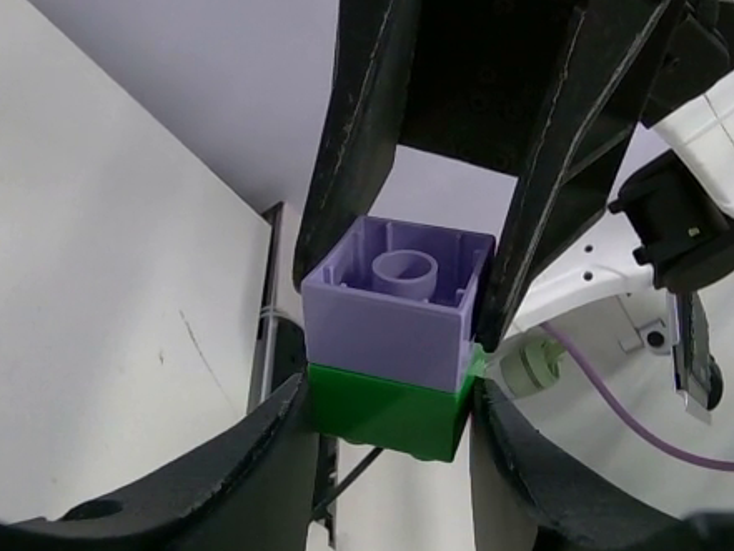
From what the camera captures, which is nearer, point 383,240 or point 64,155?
point 383,240

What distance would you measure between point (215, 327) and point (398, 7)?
479 mm

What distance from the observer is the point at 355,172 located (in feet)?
0.45

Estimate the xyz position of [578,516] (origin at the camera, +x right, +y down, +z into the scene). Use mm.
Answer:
(23, 27, 69)

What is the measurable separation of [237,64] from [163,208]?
0.18m

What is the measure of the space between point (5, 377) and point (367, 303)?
0.35 meters

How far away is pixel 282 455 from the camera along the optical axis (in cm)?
10.5

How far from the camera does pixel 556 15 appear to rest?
0.16 m

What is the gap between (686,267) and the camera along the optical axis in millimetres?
456

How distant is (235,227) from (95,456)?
0.33 meters

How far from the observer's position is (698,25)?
0.808 feet

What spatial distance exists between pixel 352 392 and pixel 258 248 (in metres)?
0.60

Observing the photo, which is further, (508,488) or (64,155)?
(64,155)

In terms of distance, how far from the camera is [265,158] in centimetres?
76.0

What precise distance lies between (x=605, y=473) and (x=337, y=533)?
946mm

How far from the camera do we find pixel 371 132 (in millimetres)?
142

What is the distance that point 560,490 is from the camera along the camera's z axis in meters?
0.08

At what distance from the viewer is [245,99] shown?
27.96 inches

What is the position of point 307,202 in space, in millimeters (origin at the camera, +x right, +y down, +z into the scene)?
(-12, -14, 132)

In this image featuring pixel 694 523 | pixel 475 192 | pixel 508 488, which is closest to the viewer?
pixel 694 523

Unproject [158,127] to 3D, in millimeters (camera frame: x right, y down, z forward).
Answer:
(-207, -148, 678)

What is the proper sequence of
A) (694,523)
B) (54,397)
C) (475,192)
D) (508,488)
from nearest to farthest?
(694,523)
(508,488)
(54,397)
(475,192)

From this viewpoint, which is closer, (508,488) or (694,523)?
(694,523)
